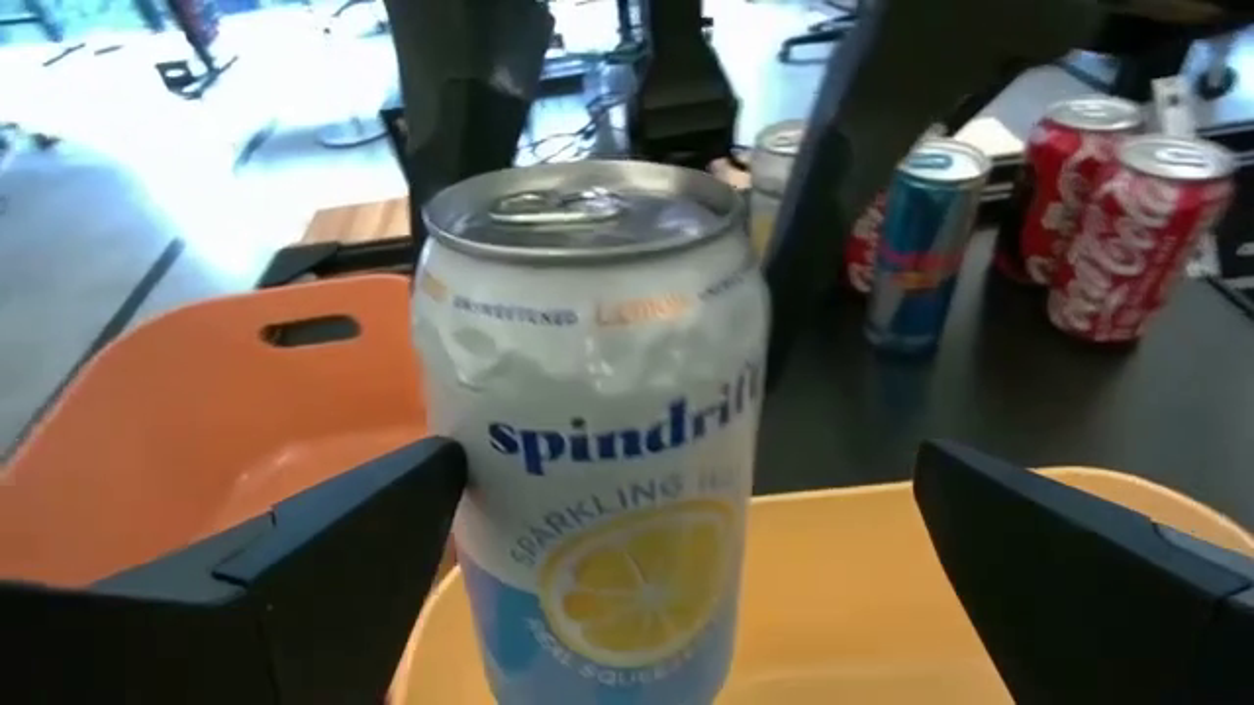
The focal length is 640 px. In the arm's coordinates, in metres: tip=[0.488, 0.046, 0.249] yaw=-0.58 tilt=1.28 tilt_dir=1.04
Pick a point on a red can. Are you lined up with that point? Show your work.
Red can: at (1164, 188)
Spot straight below the gripper: (691, 469)
Gap right in the picture: about 0.274 m
Gap up in the picture: about 0.259 m
Picture right, in the arm's axes = (cos(yaw), sin(yaw)) = (cos(-0.58), sin(-0.58)) = (0.836, -0.548)
Picture up, in the arm's axes = (-sin(yaw), cos(yaw)) = (0.548, 0.836)
Move = gap right * picture right + gap up * picture up = 0.274 * (0.836, -0.548) + 0.259 * (0.548, 0.836) = (0.371, 0.066) m
Target = tip + move = (0.488, 0.046) + (0.371, 0.066) = (0.859, 0.112) m
Distance to move = sqrt(0.371^2 + 0.066^2) = 0.377 m
Lined up (within 0.02 m)? 0.377 >= 0.02, so no
